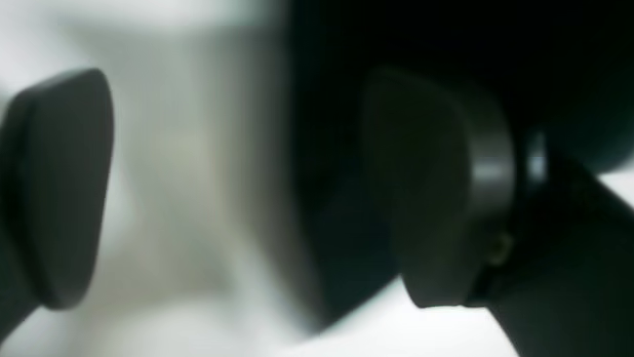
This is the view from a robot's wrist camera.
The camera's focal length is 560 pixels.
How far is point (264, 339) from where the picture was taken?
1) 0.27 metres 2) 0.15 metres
2
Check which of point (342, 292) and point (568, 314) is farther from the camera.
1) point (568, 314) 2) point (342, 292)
2
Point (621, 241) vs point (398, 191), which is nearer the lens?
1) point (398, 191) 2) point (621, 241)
2
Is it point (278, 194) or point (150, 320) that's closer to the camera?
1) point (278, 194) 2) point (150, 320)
2
